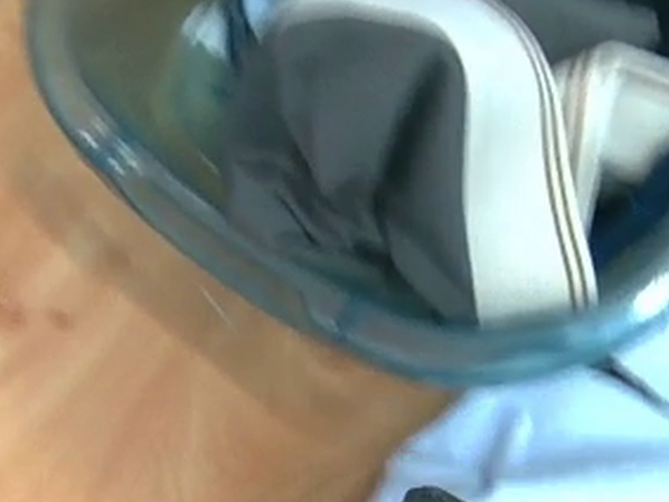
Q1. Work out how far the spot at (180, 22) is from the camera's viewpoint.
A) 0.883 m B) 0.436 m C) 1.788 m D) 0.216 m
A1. B)

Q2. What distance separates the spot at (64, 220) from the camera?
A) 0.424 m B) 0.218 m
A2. A)

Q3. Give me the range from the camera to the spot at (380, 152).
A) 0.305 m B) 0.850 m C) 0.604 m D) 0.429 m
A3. A)

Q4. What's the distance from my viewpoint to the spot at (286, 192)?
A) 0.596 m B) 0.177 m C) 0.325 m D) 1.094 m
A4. C)

